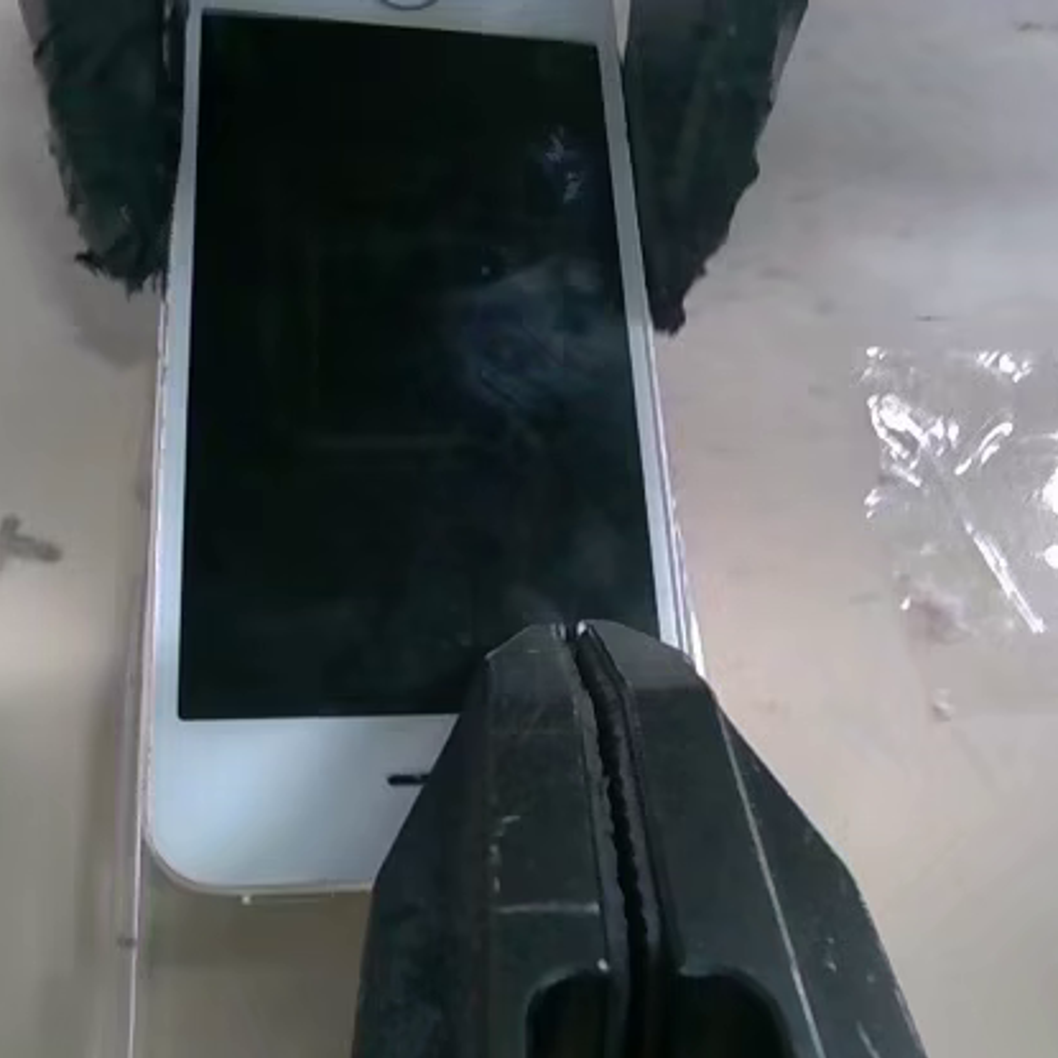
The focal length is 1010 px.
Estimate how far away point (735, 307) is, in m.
0.136
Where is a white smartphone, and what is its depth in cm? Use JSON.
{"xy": [411, 432], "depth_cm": 10.9}
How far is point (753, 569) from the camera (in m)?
0.117
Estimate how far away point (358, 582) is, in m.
0.102
